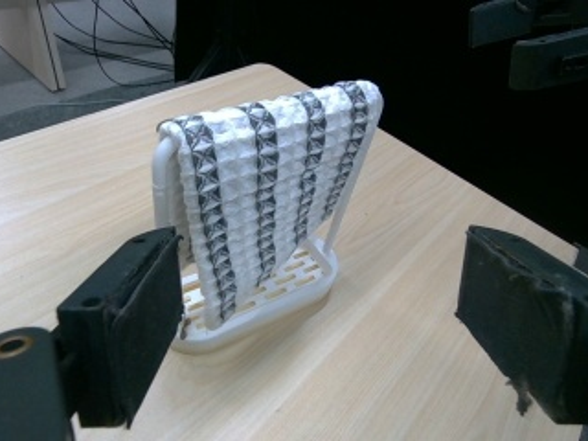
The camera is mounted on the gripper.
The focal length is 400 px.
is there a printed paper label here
no
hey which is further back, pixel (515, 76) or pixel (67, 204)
pixel (67, 204)
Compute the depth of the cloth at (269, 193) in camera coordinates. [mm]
227
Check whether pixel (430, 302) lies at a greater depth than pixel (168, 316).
yes
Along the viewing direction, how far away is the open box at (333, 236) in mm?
not visible
